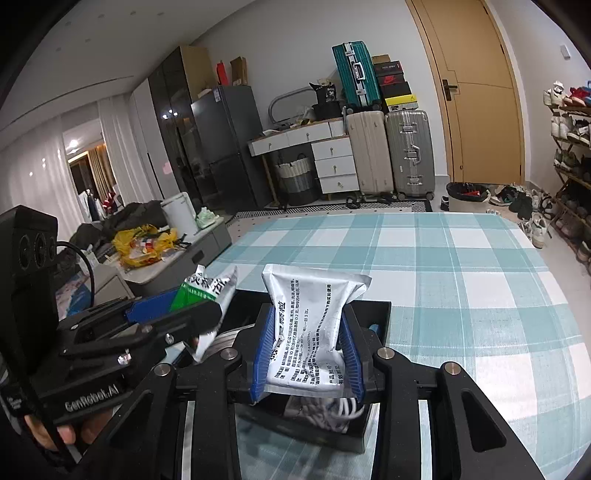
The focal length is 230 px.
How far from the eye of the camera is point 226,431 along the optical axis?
4.4 cm

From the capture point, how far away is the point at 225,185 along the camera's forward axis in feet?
7.647

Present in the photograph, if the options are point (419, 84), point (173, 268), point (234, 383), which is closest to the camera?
point (234, 383)

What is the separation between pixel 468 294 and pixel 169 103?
3264 millimetres

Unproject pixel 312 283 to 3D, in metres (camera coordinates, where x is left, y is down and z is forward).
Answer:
(-0.003, 0.015, 0.125)

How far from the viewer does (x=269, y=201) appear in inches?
95.53

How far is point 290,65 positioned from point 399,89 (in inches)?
45.81

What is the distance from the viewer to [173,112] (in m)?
2.045

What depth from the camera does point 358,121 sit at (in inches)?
59.39

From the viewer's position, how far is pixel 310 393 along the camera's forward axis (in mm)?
97

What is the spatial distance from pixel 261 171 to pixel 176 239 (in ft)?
5.281

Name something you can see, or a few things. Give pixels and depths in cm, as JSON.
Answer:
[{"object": "silver pouch", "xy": [312, 329], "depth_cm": 11.6}]

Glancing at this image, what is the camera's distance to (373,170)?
1703 millimetres

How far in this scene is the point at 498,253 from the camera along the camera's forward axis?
29.0 cm

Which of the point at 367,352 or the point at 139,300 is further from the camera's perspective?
the point at 139,300

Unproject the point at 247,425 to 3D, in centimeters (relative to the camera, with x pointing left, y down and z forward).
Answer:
(5.9, 16.9, 17.3)

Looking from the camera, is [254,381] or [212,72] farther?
[212,72]

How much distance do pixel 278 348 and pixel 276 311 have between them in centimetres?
2.1
